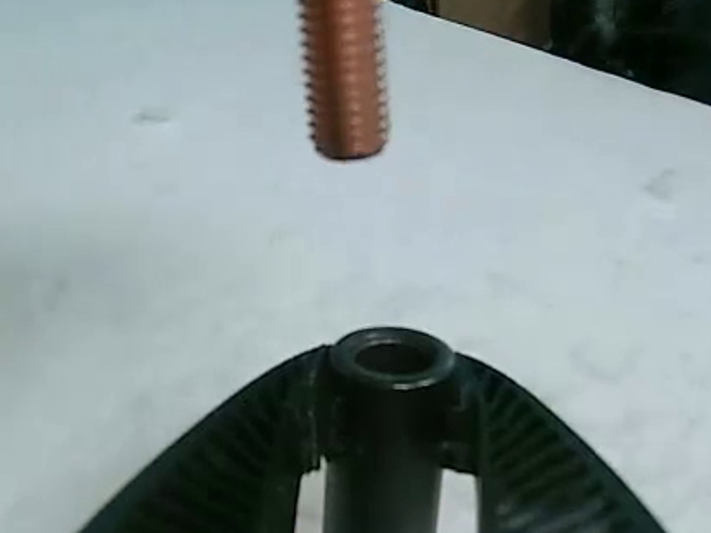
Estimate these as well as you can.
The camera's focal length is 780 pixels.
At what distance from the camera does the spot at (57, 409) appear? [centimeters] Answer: 25.2 cm
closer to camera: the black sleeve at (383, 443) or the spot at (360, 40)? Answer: The spot at (360, 40)
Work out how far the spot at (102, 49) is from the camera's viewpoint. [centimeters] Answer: 44.0 cm
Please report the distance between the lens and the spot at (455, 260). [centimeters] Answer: 30.5 cm
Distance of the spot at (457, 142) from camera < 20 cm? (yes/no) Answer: No
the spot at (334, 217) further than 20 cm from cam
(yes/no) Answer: Yes
